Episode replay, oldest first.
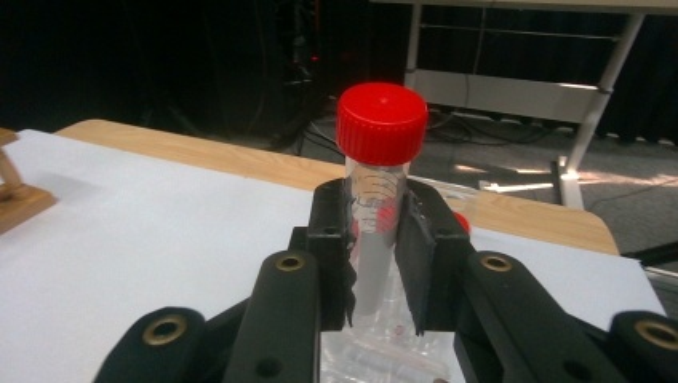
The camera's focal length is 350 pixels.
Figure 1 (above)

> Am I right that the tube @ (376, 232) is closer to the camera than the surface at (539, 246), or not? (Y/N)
Y.
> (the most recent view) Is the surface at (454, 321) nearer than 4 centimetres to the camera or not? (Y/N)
N.
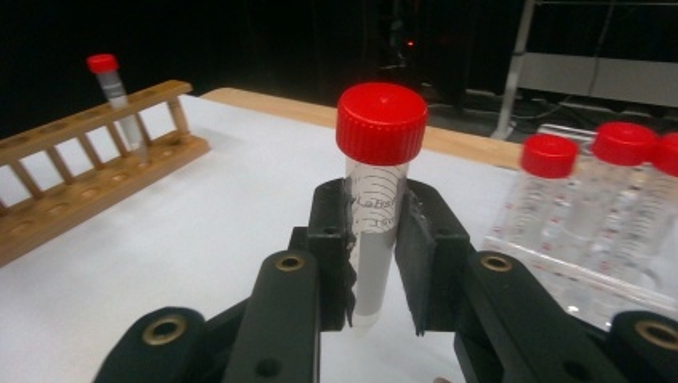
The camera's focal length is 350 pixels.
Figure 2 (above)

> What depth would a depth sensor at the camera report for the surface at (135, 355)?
5.1 centimetres.
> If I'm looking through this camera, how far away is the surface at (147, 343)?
5.3 centimetres.
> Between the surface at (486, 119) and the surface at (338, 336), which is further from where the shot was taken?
The surface at (486, 119).
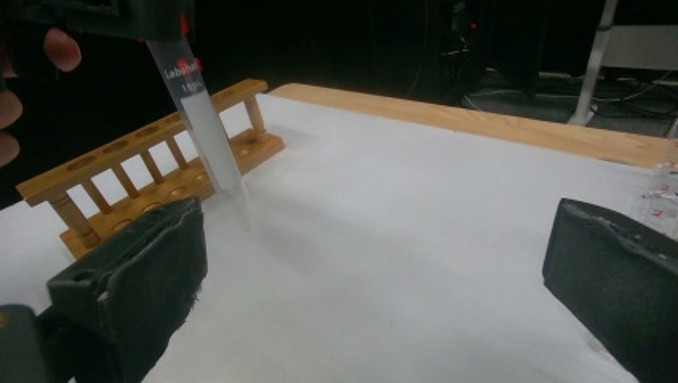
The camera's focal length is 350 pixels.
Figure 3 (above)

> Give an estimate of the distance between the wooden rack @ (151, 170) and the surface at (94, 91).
79.7 centimetres.
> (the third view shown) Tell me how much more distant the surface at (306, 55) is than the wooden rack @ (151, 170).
117.7 centimetres.
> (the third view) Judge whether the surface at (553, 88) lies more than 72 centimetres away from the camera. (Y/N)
Y.
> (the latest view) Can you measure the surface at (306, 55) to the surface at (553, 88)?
128.6 centimetres.
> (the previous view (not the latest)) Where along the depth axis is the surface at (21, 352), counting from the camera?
22.5 centimetres.
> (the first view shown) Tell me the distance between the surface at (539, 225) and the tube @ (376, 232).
35.5 centimetres.
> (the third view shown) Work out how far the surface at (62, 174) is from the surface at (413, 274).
29.0 centimetres.
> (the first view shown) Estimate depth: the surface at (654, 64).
156.3 centimetres.
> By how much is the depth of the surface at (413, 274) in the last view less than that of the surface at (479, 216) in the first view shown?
13.8 centimetres.
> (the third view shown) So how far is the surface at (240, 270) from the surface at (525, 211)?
23.4 centimetres.
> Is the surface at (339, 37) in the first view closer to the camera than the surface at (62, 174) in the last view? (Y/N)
N.
